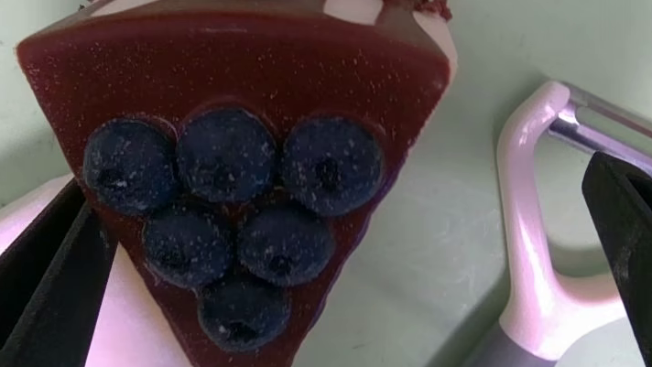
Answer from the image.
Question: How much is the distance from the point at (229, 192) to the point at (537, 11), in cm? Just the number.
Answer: 7.9

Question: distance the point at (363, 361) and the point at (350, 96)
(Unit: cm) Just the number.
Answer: 9.8

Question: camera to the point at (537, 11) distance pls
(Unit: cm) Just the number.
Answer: 12.7

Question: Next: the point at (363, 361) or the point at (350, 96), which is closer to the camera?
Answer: point at (350, 96)

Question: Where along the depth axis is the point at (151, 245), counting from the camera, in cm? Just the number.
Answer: 9.7

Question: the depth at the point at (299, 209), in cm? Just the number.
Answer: 9.6

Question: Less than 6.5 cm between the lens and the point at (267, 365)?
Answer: No

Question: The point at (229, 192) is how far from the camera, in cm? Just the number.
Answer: 9.1

